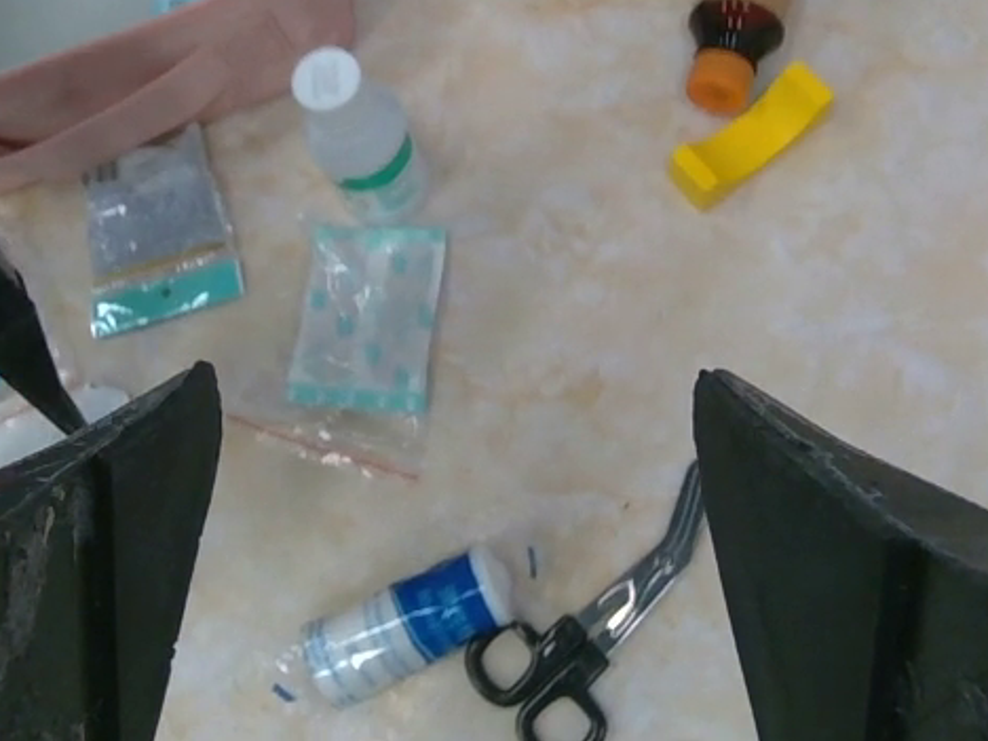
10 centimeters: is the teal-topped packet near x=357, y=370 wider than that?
nope

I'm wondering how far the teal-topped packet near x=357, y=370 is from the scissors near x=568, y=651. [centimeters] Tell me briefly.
The distance from the scissors near x=568, y=651 to the teal-topped packet near x=357, y=370 is 15.0 centimeters.

